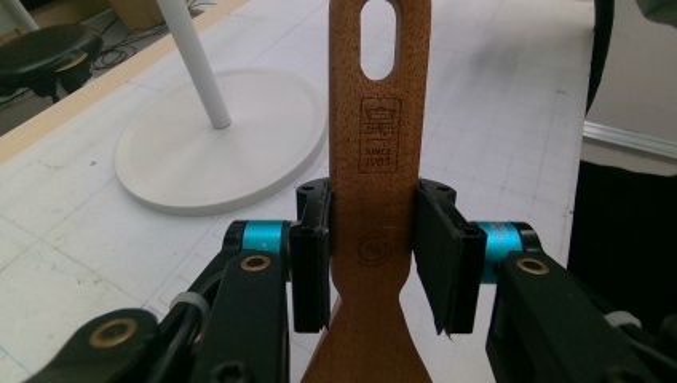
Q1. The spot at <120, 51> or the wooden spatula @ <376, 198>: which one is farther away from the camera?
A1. the spot at <120, 51>

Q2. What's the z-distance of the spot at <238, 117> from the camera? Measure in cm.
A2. 35.0 cm

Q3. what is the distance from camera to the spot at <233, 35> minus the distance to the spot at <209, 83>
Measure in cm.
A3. 18.8 cm

